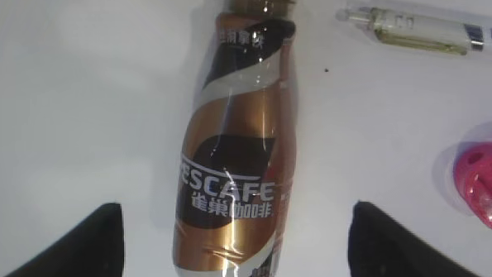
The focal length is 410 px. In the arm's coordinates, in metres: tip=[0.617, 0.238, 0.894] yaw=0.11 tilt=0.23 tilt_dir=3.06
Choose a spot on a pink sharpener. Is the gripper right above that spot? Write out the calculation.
Pink sharpener: pixel (472, 169)
Spot straight below the gripper: (268, 148)
Gap right in the picture ~ 0.097 m
Gap up in the picture ~ -0.017 m
Picture right, in the arm's axes = (cos(yaw), sin(yaw)) = (cos(0.11), sin(0.11)) = (0.994, 0.110)
Picture up, in the arm's axes = (-sin(yaw), cos(yaw)) = (-0.110, 0.994)
Move = gap right * picture right + gap up * picture up = 0.097 * (0.994, 0.110) + (-0.017) * (-0.110, 0.994) = (0.098, -0.006) m
New position = tip + move = (0.617, 0.238) + (0.098, -0.006) = (0.715, 0.232) m
Length of the move = sqrt(0.098**2 + (-0.006)**2) = 0.098 m
Lined up (within 0.02 m)? 0.098 >= 0.02, so no
